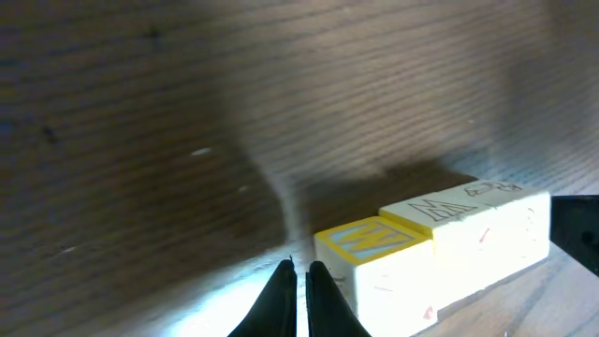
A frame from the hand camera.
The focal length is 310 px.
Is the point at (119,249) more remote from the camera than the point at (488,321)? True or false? False.
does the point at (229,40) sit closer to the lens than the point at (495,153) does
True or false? True.
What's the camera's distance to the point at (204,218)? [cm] 9.7
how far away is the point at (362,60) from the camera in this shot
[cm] 11.3
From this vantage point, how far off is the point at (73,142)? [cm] 8.1
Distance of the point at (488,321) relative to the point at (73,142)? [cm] 20.3
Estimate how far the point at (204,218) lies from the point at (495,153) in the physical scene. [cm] 13.9
